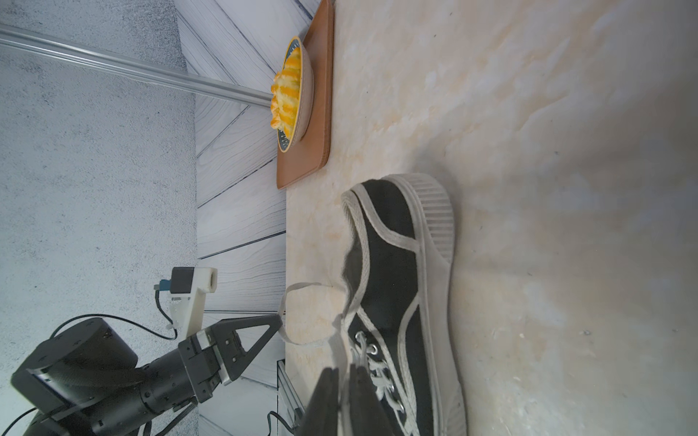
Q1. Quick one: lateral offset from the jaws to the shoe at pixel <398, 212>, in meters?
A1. 0.037 m right

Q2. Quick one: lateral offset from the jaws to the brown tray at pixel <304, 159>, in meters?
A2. 0.085 m left

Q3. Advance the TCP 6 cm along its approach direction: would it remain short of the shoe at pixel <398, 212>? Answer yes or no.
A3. yes

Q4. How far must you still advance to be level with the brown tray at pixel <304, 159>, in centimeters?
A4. 43.4 cm

